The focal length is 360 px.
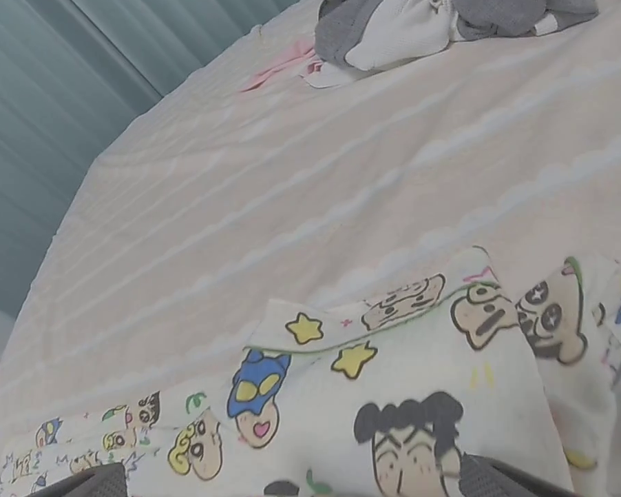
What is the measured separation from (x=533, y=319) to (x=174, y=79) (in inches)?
59.70

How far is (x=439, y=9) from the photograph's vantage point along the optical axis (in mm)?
354

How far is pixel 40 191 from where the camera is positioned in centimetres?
143.7

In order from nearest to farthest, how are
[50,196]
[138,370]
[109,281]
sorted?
[138,370] → [109,281] → [50,196]

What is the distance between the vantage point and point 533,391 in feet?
0.344

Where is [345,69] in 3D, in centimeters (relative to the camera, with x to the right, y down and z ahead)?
(4.6, -22.3, 42.5)

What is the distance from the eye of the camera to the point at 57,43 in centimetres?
109.9

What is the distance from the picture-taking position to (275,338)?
0.671 feet

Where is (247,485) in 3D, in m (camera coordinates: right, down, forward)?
(-0.030, 0.117, 0.152)

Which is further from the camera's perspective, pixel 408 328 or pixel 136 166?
pixel 136 166

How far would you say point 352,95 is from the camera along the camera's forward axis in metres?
0.396

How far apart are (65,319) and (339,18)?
569 mm

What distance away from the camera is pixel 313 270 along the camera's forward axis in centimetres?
26.2

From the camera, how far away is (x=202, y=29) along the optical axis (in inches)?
48.66

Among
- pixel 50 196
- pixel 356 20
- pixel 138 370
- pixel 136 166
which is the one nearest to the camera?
pixel 138 370

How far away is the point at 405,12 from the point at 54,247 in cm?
92.6

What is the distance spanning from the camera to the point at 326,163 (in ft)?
1.113

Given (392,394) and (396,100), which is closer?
(392,394)

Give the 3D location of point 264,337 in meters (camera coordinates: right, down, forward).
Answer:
(-0.027, 0.053, 0.207)

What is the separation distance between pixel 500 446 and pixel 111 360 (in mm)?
360

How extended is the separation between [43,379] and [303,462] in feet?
1.502

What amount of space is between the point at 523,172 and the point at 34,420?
578mm
